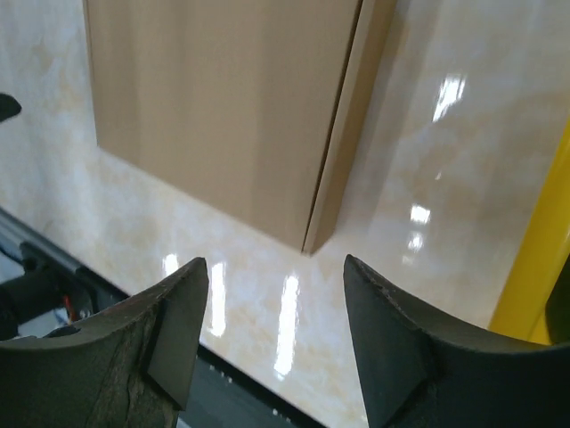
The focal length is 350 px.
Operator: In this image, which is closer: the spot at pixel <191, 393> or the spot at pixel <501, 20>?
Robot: That would be the spot at pixel <501, 20>.
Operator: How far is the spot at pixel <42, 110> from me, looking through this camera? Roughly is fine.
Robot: Somewhere near 0.38 metres.
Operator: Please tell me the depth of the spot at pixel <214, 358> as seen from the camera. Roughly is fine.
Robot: About 0.34 metres.
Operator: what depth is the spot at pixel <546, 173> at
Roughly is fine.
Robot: About 0.15 metres.
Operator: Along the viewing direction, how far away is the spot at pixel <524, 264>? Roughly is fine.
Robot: Roughly 0.14 metres from the viewpoint.
